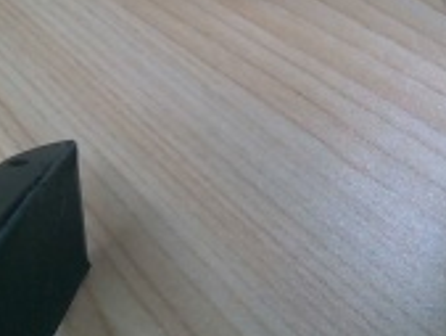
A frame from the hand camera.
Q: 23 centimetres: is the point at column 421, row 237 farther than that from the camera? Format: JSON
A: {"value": false}
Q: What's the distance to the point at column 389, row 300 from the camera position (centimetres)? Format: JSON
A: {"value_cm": 10.0}
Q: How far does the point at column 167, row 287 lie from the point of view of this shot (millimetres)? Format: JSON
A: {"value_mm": 103}
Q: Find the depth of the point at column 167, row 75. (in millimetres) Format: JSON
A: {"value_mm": 122}
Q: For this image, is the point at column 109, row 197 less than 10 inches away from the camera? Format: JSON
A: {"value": true}
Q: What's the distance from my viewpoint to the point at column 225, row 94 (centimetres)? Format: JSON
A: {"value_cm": 11.9}
